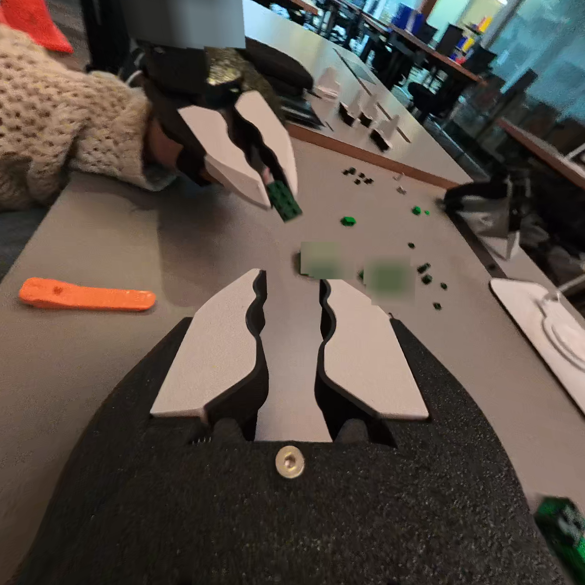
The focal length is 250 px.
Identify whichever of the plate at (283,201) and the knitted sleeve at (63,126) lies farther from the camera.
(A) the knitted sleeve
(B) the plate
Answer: (A)
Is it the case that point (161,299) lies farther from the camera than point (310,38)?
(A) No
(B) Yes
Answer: (A)
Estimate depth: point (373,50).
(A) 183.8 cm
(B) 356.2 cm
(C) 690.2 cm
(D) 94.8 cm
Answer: (B)
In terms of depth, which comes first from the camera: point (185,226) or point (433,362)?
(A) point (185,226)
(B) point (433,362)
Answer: (B)
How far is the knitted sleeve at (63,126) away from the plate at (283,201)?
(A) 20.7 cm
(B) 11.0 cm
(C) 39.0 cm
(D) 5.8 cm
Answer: (A)
